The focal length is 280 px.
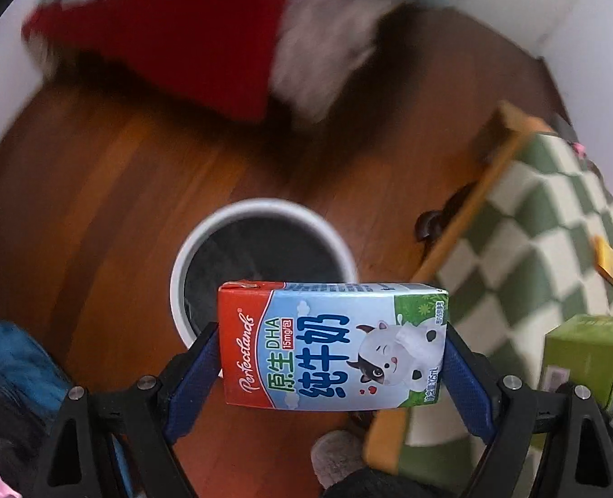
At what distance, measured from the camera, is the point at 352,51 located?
0.399m

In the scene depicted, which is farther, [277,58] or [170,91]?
[170,91]

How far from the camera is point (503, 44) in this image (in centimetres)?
129.9

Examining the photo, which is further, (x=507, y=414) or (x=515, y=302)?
(x=515, y=302)

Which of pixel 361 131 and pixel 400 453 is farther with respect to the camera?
pixel 361 131

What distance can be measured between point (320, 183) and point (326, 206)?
0.220ft

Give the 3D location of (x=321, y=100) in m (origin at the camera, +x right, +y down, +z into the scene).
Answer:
(0.026, -0.302, 0.511)

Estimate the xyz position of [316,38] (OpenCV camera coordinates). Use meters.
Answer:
(0.011, -0.379, 0.397)

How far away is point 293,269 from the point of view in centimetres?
51.9

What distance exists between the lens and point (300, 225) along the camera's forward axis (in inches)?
15.61

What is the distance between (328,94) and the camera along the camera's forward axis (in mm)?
493

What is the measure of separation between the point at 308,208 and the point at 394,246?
236mm

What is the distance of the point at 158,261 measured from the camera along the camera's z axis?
2.057ft

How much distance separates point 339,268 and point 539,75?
232.3cm

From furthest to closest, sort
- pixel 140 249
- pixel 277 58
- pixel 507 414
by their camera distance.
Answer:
pixel 140 249
pixel 277 58
pixel 507 414

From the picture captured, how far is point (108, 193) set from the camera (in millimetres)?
675

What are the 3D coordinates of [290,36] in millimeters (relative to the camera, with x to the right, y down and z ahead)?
(-39, -402, 416)

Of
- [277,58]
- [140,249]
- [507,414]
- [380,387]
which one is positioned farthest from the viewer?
[140,249]

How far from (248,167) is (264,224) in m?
0.375

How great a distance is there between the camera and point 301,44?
41.7cm

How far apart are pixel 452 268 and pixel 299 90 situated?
1.483 feet

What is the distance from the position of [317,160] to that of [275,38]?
14.57 inches

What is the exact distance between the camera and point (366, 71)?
902 millimetres
